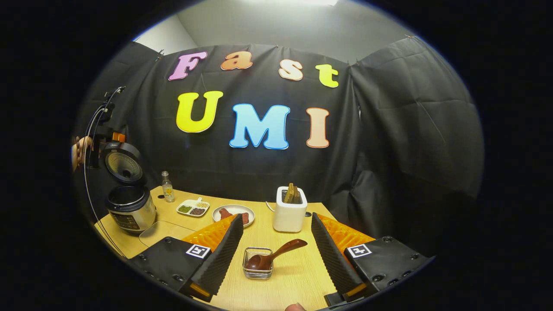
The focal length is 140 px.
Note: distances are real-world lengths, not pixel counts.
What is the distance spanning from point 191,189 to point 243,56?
1.13 meters

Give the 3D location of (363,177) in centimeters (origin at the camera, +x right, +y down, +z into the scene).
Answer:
(57.8, 14.4, 80.3)

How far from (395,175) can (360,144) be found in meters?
0.39

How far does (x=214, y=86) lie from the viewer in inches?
28.27

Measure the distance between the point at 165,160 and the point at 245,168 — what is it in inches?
23.00

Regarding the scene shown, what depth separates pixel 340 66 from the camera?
34.62 inches

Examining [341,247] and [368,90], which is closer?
[341,247]

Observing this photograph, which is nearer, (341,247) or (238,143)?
(341,247)

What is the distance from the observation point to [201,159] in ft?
2.57

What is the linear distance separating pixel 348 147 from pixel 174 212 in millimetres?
1142

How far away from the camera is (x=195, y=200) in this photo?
65.7cm

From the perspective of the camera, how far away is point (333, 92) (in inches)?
34.16

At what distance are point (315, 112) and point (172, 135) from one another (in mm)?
967

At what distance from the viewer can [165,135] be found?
0.68 m

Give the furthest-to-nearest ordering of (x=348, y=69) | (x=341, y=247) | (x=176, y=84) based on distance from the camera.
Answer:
1. (x=348, y=69)
2. (x=176, y=84)
3. (x=341, y=247)

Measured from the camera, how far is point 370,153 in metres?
0.79

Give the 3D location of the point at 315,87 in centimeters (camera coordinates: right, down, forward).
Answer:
(26.8, -57.4, 84.6)

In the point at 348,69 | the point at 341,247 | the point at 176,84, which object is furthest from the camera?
the point at 348,69

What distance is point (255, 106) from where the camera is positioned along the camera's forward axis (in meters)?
0.80

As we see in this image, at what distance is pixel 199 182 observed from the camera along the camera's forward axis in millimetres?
797

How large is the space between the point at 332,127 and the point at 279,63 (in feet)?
2.17

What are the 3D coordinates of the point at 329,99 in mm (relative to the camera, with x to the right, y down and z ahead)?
(376, -483, 865)

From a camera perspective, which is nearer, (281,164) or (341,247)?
(341,247)
